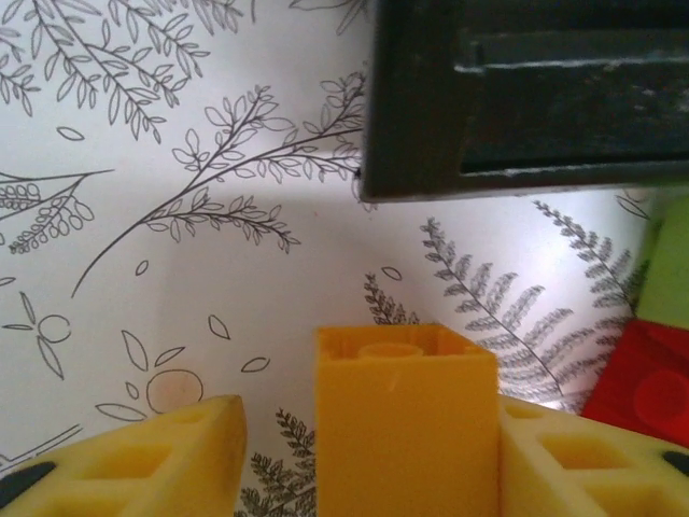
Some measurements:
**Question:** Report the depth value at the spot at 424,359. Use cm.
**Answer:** 7.0 centimetres

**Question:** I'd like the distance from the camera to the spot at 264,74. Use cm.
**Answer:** 9.7 centimetres

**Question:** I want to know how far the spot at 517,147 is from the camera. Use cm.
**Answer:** 6.7 centimetres

